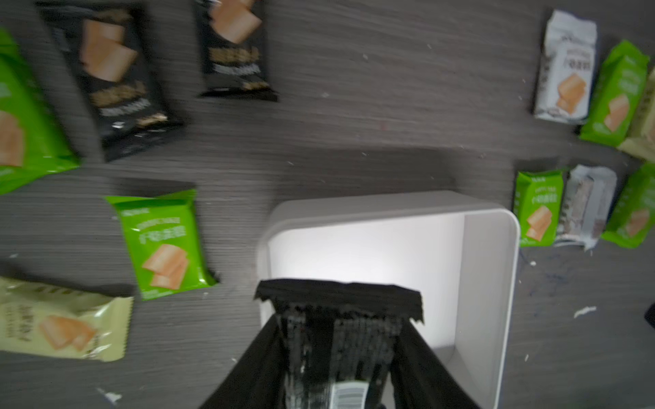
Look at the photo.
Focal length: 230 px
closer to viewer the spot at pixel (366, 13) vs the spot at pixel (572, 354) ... The spot at pixel (366, 13)
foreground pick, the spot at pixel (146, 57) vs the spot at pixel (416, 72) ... The spot at pixel (146, 57)
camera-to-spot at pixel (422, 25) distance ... 182 mm
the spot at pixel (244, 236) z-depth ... 186 mm
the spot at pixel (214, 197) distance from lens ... 177 mm
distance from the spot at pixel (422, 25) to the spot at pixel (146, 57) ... 201 mm
